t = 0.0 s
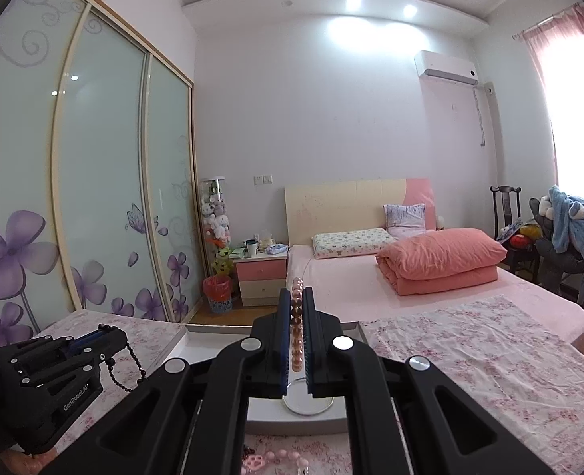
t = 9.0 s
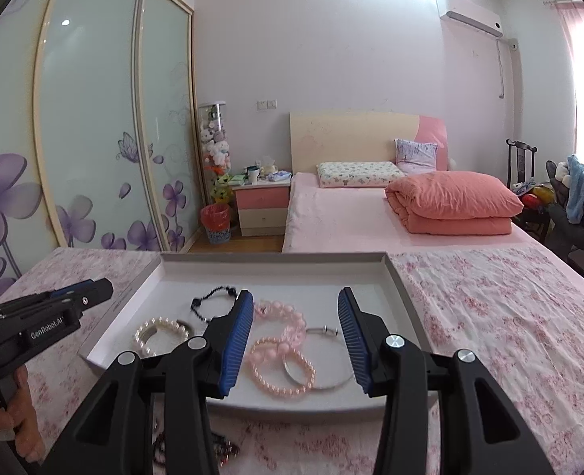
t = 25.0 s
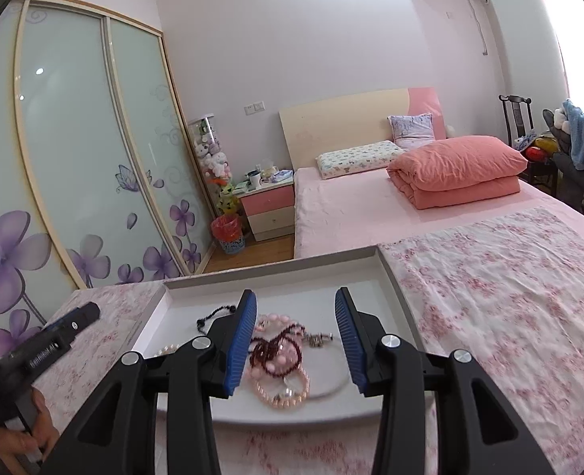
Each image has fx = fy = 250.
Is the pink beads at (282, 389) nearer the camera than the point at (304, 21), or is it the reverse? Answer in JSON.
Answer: {"value": "pink beads at (282, 389)"}
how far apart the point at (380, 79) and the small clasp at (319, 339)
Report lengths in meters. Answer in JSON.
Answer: {"value_m": 2.27}
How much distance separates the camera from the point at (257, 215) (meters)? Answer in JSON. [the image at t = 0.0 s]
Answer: {"value_m": 2.35}
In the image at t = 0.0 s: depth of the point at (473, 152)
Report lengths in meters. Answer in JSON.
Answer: {"value_m": 2.13}
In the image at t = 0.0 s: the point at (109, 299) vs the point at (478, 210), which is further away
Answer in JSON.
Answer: {"value": "point at (478, 210)"}
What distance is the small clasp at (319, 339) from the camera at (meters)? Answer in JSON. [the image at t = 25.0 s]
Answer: {"value_m": 0.23}
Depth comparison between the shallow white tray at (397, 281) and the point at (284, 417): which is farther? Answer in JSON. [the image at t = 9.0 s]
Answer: {"value": "shallow white tray at (397, 281)"}
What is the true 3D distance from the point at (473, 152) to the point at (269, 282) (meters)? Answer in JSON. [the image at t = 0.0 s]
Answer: {"value_m": 2.64}
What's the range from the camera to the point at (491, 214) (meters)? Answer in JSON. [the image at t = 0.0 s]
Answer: {"value_m": 2.25}
